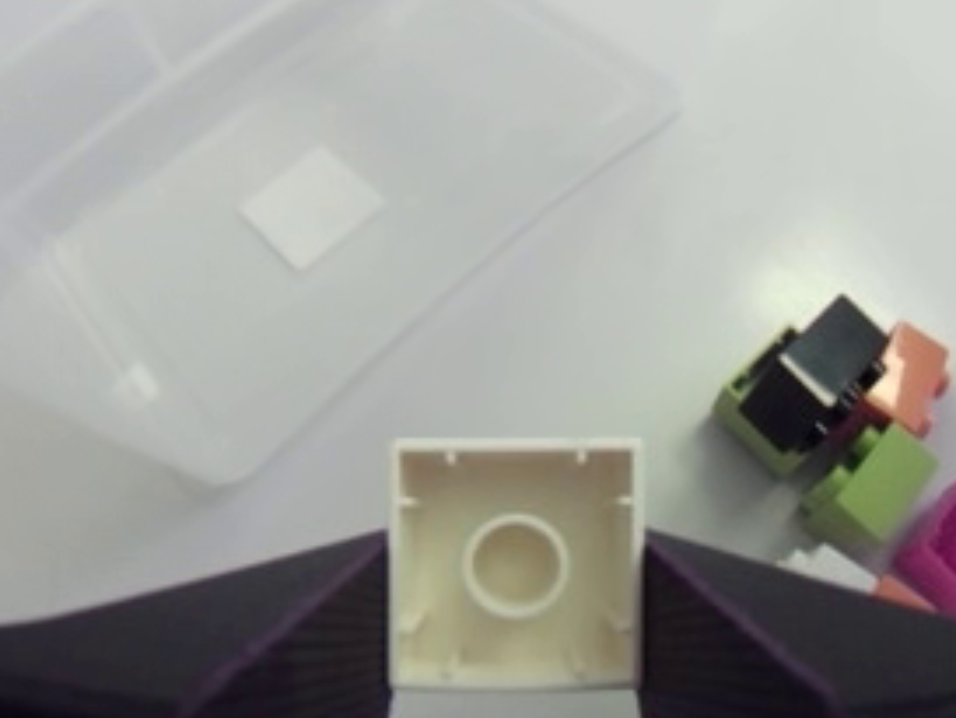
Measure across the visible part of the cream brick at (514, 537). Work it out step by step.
True size ≈ 3.2 cm
Edges: (514, 443), (514, 688)
Size in the image = 688 - 443 = 245 px
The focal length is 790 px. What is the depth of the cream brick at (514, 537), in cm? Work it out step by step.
Depth = focal length · true size / size in the image = 790 · 3.2 / 245 = 10.3 cm
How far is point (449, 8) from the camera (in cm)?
32.5
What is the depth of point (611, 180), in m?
0.28
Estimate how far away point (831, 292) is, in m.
0.26
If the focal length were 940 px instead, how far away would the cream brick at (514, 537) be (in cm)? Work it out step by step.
Depth = focal length · true size / size in the image = 940 · 3.2 / 245 = 12.3 cm
